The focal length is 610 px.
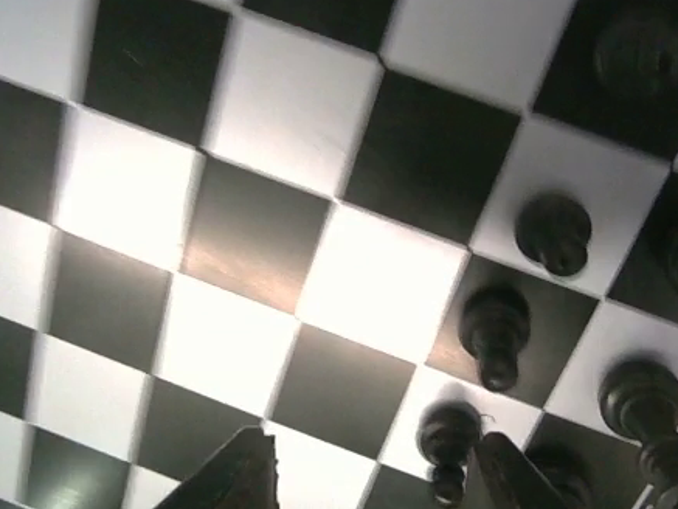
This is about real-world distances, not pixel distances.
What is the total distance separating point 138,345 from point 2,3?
8.6 centimetres

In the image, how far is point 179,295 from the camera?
15.3 centimetres

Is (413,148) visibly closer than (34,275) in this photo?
Yes

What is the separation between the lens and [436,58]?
0.400 feet

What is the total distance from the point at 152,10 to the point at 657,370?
0.135 meters

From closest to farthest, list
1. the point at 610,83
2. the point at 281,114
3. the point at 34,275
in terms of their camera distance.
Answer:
the point at 610,83 < the point at 281,114 < the point at 34,275

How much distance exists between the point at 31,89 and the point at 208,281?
60 mm

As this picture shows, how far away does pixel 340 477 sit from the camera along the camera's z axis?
16.3cm

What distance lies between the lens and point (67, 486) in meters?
0.184

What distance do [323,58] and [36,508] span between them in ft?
0.530

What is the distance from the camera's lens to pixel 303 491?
16.7 cm

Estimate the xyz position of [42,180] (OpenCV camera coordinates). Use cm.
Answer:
(-7.2, -1.8, 15.0)

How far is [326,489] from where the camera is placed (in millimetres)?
165

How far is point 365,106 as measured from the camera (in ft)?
0.421

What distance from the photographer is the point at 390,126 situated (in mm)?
128

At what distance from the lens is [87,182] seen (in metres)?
0.148

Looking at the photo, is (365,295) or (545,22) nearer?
(545,22)

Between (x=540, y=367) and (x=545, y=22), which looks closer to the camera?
(x=545, y=22)

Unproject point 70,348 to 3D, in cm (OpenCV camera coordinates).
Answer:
(-7.2, 2.5, 16.6)

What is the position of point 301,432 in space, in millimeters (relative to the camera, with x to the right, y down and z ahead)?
(-10, 46, 160)

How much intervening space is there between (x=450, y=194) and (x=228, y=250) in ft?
0.177

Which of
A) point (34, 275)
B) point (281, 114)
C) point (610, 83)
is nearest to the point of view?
point (610, 83)

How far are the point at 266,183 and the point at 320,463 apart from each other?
0.076m
